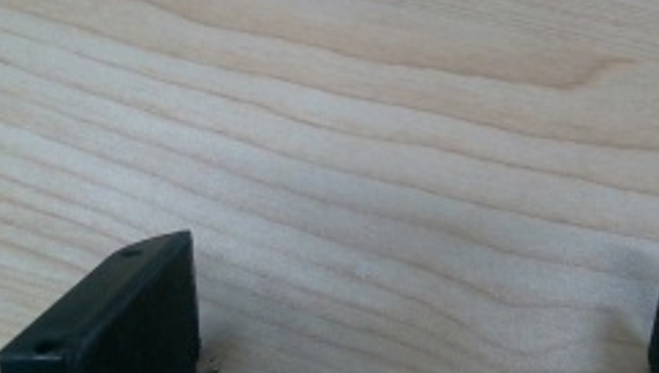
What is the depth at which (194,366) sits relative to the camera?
3.91 inches

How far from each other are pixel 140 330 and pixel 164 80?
0.080m

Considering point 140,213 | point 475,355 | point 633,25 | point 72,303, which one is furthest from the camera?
point 633,25

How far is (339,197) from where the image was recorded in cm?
11.9

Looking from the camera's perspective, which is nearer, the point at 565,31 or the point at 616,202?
the point at 616,202

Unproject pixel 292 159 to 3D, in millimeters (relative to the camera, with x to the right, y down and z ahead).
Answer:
(-7, -5, 124)

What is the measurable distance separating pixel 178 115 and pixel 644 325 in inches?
4.02

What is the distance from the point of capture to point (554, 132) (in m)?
0.124

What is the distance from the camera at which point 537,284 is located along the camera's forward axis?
10.6 cm

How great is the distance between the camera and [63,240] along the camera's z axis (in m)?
0.117

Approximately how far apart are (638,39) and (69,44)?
133 mm

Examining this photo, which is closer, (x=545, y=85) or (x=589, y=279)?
(x=589, y=279)

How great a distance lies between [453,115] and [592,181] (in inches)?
1.25

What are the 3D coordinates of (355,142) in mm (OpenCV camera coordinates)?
(6, -9, 126)

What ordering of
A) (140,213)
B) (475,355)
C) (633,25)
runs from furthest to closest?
(633,25) → (140,213) → (475,355)

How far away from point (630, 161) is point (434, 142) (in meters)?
0.040

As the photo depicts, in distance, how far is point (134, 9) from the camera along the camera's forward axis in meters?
0.152

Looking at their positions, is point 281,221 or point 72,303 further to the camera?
point 281,221

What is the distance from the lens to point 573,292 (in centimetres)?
10.4

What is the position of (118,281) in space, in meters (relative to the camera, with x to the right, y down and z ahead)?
(-0.026, 0.012, 0.073)

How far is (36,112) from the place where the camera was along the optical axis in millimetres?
135

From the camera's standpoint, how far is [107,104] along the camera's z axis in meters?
0.135
